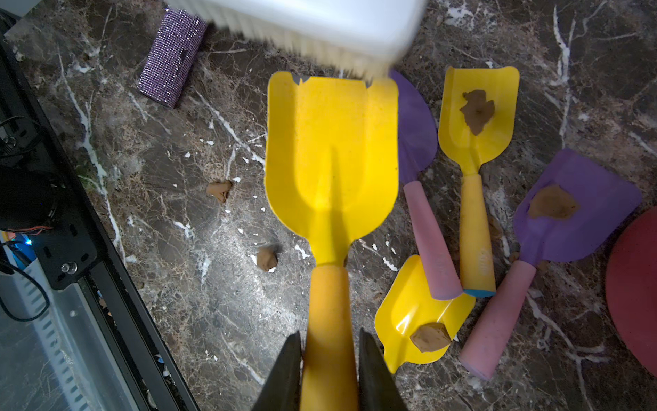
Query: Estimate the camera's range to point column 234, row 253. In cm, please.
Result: 25.6
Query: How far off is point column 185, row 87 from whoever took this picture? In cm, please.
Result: 28.8
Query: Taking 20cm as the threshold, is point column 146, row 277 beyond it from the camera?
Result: yes
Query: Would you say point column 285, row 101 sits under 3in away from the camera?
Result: no
